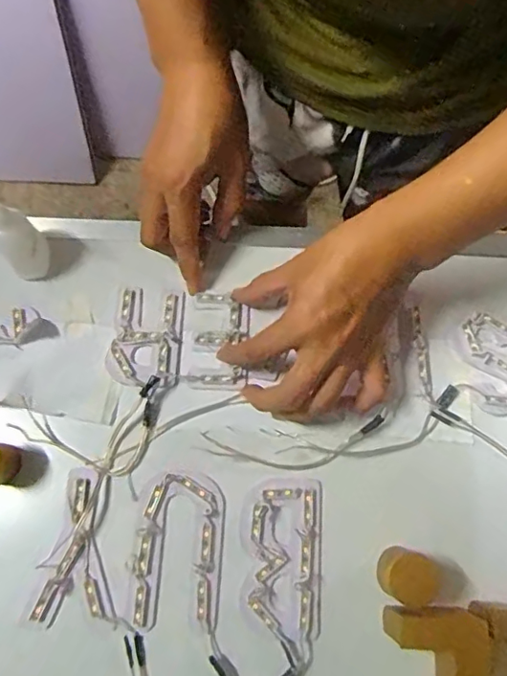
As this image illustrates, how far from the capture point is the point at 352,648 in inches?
18.26

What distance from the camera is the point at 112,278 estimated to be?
457 millimetres

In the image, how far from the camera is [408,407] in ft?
1.392

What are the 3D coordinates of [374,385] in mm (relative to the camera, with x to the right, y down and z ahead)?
(88, 34, 394)

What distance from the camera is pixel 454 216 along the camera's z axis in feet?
1.116

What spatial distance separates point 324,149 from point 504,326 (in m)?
0.220

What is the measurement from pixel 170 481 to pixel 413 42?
0.360m

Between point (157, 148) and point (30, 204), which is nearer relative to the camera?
point (157, 148)

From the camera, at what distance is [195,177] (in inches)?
15.50

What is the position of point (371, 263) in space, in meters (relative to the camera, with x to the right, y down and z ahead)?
(0.078, -0.049, 0.359)

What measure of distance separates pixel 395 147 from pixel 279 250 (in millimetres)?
133

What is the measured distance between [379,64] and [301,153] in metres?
0.123

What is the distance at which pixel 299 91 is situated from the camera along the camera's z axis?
1.496 feet

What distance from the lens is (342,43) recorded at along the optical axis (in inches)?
16.08

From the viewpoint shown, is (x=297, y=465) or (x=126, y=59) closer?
(x=297, y=465)

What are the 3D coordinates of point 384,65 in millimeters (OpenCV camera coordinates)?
(98, -205, 408)

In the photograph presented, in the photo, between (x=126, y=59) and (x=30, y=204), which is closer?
(x=126, y=59)

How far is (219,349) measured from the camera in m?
0.429

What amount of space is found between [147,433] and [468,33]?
0.364 m

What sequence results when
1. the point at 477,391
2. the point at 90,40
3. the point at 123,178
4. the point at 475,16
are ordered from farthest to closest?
the point at 123,178 → the point at 90,40 → the point at 477,391 → the point at 475,16

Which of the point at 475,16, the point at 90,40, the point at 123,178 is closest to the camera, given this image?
the point at 475,16

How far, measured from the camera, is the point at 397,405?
0.426 meters

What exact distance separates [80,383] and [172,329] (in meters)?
0.083
